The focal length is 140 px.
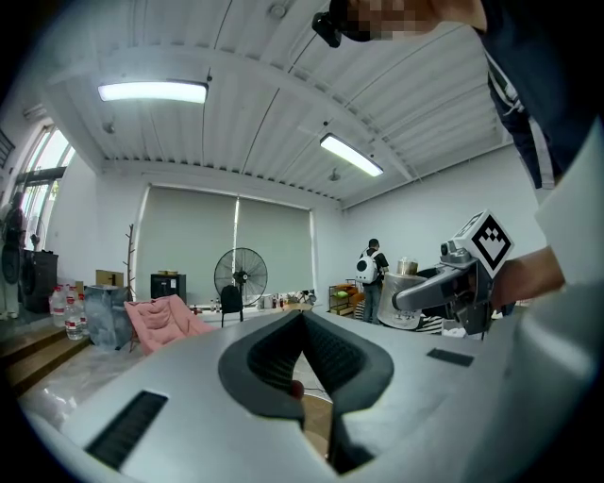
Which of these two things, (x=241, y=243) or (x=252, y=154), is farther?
(x=241, y=243)

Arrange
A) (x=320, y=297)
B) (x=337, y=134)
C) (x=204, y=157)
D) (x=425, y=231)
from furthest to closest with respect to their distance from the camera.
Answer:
(x=320, y=297) → (x=425, y=231) → (x=204, y=157) → (x=337, y=134)

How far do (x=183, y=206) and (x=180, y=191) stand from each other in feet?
1.006

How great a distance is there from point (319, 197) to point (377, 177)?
4.942 ft

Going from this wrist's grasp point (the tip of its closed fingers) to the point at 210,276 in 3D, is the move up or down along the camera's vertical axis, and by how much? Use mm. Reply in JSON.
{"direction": "down", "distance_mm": 599}

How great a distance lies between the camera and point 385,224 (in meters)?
3.025

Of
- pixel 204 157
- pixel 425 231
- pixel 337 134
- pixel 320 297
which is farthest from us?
pixel 320 297

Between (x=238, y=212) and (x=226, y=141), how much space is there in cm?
136.2

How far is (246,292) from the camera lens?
200.5cm

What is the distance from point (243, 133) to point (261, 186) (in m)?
1.248

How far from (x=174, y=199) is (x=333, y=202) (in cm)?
376.7

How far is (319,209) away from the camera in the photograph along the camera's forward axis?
3.631m

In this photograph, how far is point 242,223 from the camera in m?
2.748

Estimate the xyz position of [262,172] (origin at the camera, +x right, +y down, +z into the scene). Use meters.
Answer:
(-0.769, -1.367, 2.600)

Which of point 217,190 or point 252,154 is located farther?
point 217,190

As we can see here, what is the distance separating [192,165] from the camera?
208.5cm

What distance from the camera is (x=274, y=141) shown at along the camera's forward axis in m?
1.859

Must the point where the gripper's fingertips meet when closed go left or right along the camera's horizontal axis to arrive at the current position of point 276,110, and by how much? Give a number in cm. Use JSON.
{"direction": "left", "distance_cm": 31.7}

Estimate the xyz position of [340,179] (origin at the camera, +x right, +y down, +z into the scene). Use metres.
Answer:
(0.843, -1.347, 2.912)

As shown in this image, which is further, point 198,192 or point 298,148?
point 198,192

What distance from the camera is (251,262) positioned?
207.2cm

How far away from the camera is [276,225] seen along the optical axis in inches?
122.89

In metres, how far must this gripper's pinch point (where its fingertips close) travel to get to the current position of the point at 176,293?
2.127

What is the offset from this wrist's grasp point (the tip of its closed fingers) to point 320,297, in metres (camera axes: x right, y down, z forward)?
(0.435, 1.292, 3.107)

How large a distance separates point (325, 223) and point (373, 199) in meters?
1.388

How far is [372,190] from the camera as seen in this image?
313.1 centimetres

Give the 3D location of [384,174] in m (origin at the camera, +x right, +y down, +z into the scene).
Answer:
(1.751, -1.420, 2.594)
